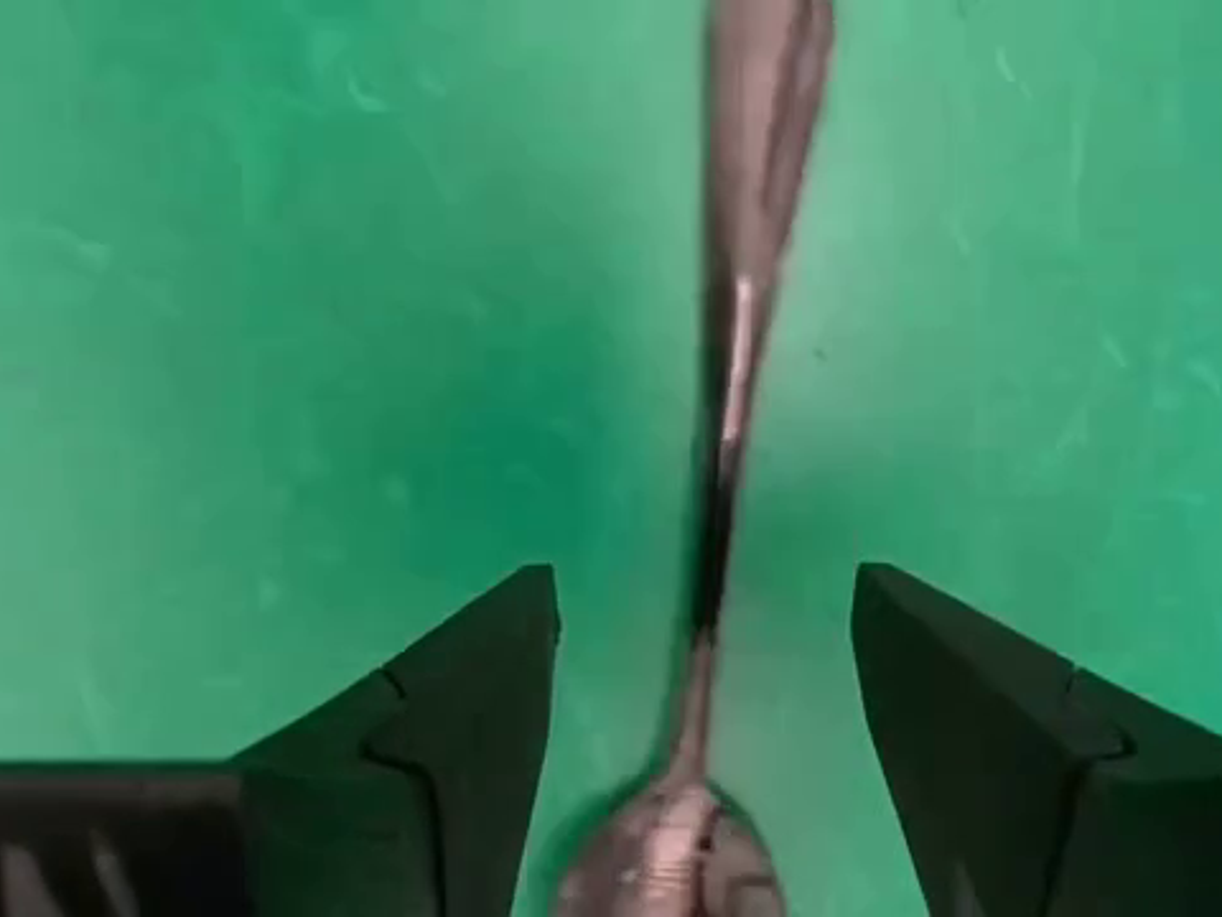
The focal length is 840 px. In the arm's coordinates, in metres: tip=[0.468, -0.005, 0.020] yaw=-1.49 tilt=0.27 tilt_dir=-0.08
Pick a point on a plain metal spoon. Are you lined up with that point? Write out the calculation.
Plain metal spoon: at (724, 406)
Where the gripper would land: (679, 571)
Offset right in the image: about 0.006 m
Offset up in the image: about 0.026 m
Image right, in the arm's axes = (cos(yaw), sin(yaw)) = (cos(-1.49), sin(-1.49)) = (0.081, -0.997)
Image up, in the arm's axes = (-sin(yaw), cos(yaw)) = (0.997, 0.081)
Move = offset right * image right + offset up * image up = 0.006 * (0.081, -0.997) + 0.026 * (0.997, 0.081) = (0.026, -0.004) m
New position = tip + move = (0.468, -0.005) + (0.026, -0.004) = (0.494, -0.009) m
Length of the move = sqrt(0.026^2 + (-0.004)^2) = 0.026 m
Lined up (within 0.02 m)? 0.026 >= 0.02, so no
